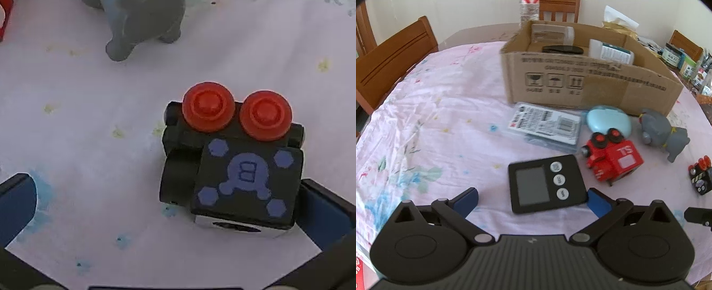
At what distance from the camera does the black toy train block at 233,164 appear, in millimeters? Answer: Depth: 131 millimetres.
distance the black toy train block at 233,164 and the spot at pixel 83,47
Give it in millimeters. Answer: About 98 millimetres, straight-line.
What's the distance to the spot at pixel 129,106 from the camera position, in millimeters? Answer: Looks like 172 millimetres.
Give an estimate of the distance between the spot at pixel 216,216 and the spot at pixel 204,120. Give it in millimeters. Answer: roughly 32 millimetres
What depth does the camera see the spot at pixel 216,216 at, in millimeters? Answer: Depth: 128 millimetres.
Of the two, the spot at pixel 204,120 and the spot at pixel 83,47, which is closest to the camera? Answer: That's the spot at pixel 204,120.
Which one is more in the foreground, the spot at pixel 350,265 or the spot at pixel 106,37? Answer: Looks like the spot at pixel 350,265.
